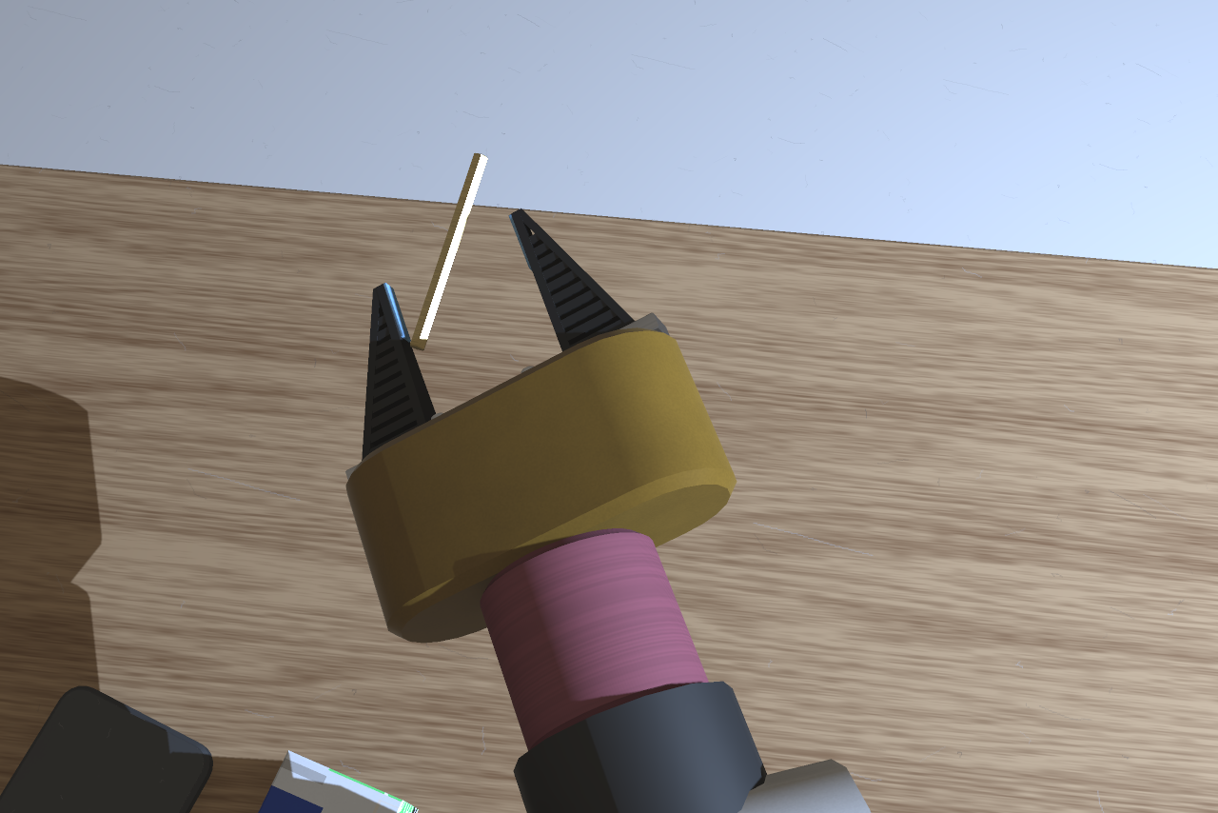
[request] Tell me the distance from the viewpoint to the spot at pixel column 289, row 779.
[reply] 51.7 cm
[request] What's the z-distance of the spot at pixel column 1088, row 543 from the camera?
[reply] 58.8 cm
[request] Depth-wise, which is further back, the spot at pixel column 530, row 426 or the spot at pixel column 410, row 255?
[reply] the spot at pixel column 410, row 255
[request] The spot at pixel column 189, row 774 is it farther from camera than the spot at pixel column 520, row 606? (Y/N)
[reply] Y
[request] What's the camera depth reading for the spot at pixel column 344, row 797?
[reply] 51.4 cm
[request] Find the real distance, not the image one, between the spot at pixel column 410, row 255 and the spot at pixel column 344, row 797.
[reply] 25.4 cm
